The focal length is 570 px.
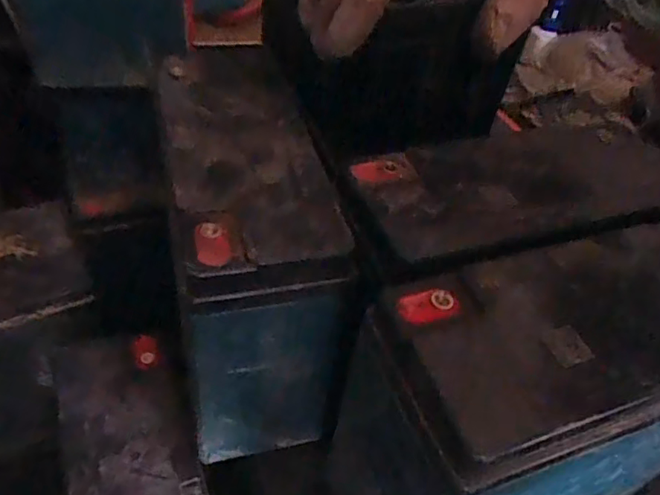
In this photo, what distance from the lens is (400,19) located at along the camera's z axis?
0.276m

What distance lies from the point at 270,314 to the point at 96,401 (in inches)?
6.85

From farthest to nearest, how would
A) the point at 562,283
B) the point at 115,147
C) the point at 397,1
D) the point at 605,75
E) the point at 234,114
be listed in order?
the point at 605,75 → the point at 115,147 → the point at 234,114 → the point at 397,1 → the point at 562,283

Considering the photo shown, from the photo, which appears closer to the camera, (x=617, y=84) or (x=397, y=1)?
(x=397, y=1)

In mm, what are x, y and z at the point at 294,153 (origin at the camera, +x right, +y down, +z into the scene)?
(-18, -46, 282)

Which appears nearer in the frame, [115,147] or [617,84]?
[115,147]

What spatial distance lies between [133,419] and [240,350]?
13.2cm

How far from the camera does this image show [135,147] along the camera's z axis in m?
0.440

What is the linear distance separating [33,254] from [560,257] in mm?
361

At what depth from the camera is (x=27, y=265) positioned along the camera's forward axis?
412 mm

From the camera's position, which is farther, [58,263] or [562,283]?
[58,263]

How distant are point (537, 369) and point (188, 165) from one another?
174 millimetres

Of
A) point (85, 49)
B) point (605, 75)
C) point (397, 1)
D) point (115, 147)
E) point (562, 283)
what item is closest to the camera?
point (562, 283)

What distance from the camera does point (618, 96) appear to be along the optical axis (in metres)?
1.063

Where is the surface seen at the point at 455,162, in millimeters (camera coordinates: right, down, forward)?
(62, -42, 281)

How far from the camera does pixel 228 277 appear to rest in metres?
0.230

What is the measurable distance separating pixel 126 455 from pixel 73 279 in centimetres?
14.6

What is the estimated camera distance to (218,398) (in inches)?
11.41

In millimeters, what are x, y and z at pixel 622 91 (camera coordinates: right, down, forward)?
(544, -289, 1059)

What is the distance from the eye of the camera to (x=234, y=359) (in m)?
0.268

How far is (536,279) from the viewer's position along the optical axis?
0.228 m

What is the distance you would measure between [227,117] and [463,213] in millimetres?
132

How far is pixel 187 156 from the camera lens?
270mm
